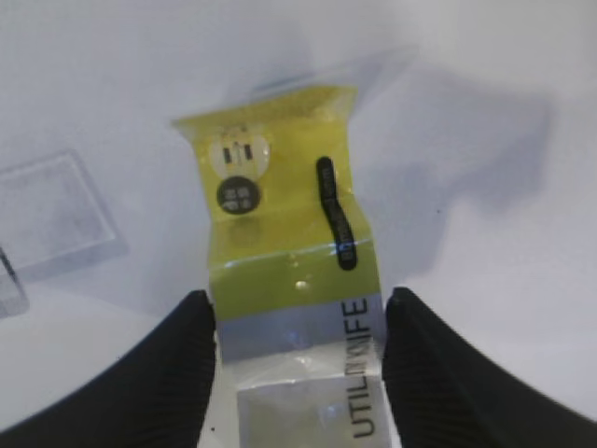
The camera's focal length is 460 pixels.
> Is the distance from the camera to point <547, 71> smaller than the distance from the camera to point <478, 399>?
No
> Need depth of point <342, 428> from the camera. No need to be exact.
I'd estimate 12 cm.
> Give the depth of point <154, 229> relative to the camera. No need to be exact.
12 cm or so.
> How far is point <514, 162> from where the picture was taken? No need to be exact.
12 cm or so.
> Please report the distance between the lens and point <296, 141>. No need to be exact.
11 cm.
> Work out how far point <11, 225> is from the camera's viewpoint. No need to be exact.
It's 11 cm away.
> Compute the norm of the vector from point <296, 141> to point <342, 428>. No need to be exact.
Best guess: 7 cm.
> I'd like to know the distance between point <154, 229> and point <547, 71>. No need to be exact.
Just about 11 cm.
